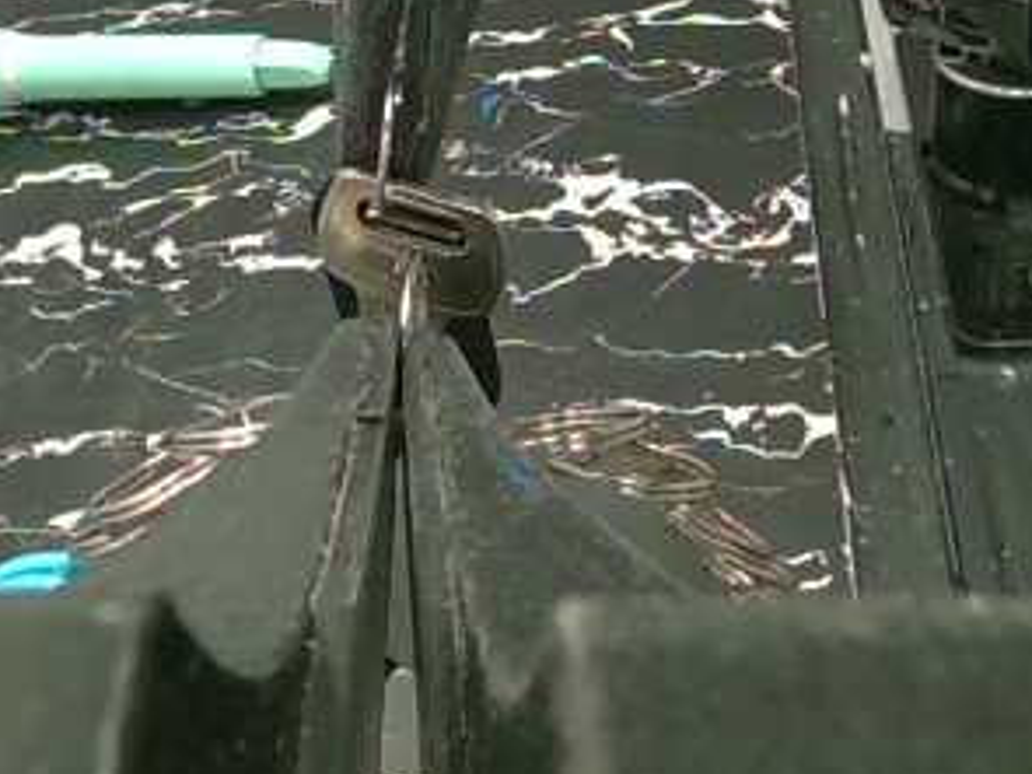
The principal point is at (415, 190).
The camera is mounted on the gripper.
In metres, what is the displacement from the camera's optical center to the small metal key? Use the axes x forward, y right, z up.
=> (0.156, -0.004, -0.004)
